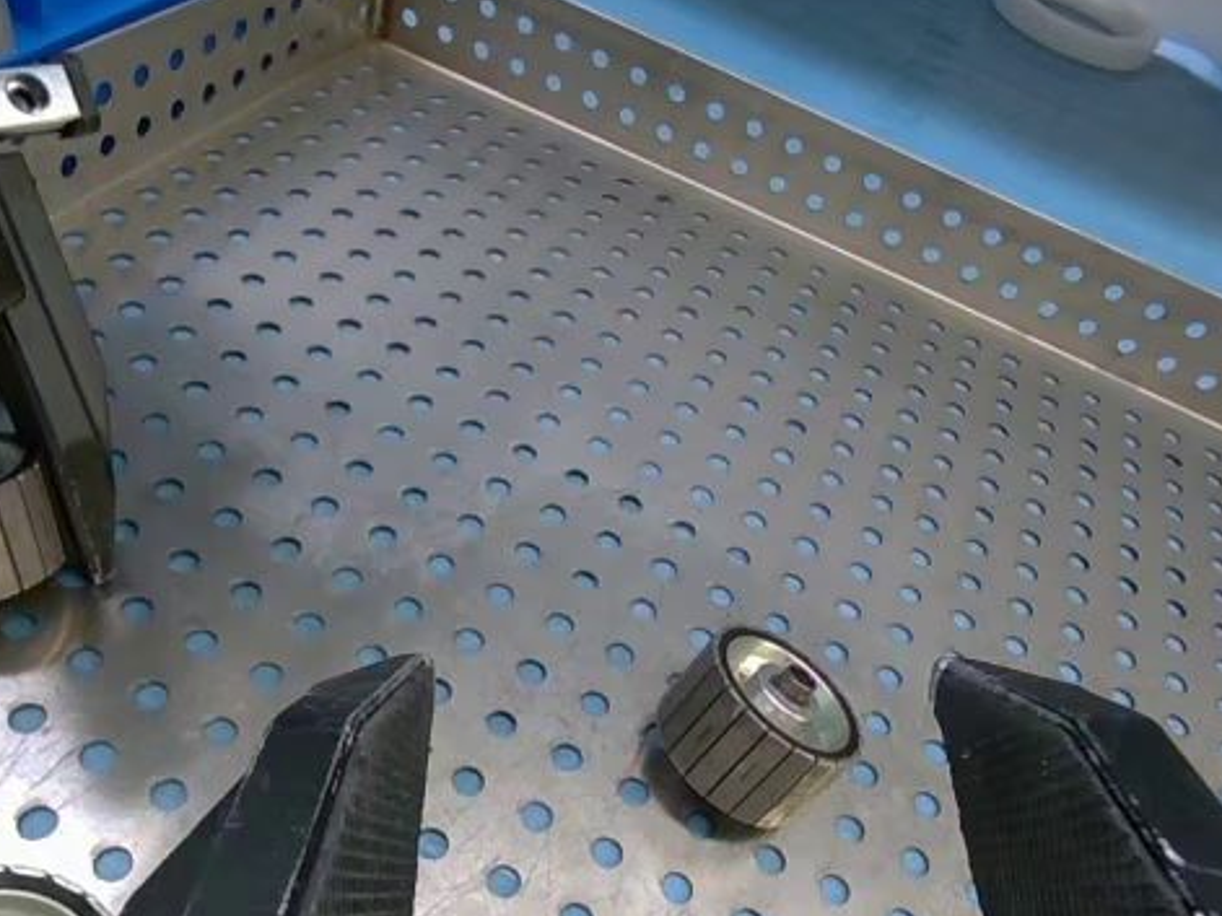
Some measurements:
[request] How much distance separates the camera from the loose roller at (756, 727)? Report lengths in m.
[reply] It's about 0.187 m away.
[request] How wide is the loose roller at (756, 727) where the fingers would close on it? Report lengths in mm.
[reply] Around 33 mm, I'd say.
